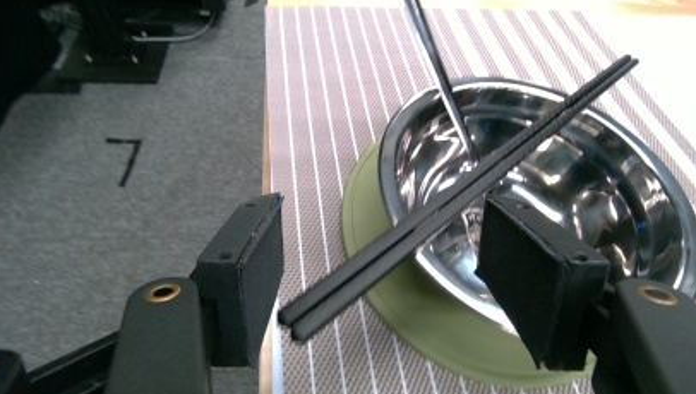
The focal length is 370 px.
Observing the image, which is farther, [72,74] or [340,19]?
[72,74]

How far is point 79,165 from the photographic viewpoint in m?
0.984

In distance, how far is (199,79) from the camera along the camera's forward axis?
1200 millimetres

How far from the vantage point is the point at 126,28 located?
1.227 metres

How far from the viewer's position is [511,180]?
0.694 feet

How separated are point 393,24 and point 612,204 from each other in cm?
21.0

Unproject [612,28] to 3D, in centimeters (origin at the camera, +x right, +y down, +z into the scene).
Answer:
(23.9, -15.2, 33.2)

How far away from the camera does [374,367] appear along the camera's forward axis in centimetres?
15.8

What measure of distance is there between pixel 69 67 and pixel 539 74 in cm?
138.3

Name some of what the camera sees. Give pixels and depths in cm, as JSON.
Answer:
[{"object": "steel bowl", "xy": [587, 192], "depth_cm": 19.2}]

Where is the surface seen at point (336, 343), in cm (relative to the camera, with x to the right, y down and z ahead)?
(-0.5, 6.4, 16.2)

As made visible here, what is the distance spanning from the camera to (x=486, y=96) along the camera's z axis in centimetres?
19.3

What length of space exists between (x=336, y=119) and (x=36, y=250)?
951 millimetres

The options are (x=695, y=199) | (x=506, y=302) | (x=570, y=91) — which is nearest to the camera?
(x=506, y=302)

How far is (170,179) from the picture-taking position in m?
0.981

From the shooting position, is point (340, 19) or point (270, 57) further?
point (340, 19)

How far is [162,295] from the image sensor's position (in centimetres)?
6.6

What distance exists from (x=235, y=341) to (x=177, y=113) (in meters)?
1.181
